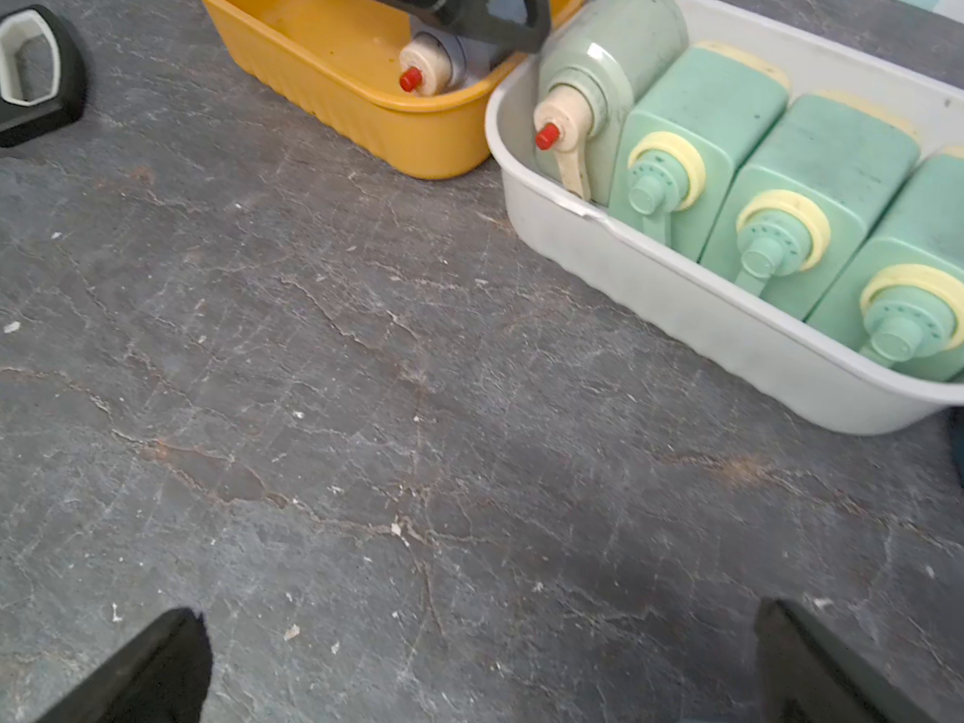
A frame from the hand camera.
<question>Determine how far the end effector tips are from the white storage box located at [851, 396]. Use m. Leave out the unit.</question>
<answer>0.196</answer>
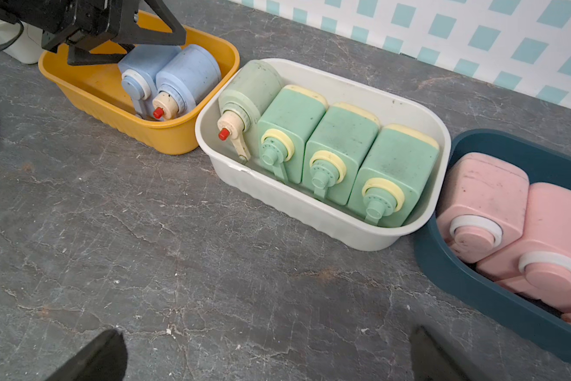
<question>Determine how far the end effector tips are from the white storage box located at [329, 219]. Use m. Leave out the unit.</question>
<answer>0.181</answer>
